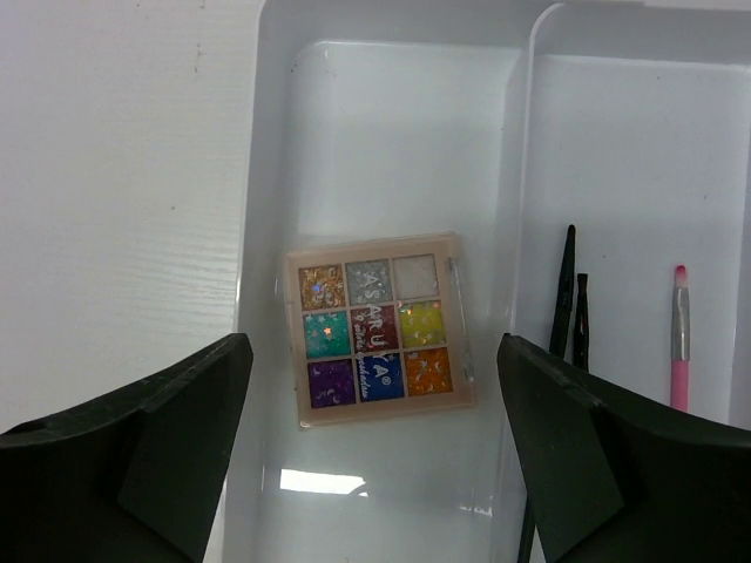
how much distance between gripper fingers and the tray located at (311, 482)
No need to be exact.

Approx. 9 cm.

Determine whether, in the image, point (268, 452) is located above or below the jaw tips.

Below.

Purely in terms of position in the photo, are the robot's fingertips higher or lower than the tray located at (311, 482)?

Higher.

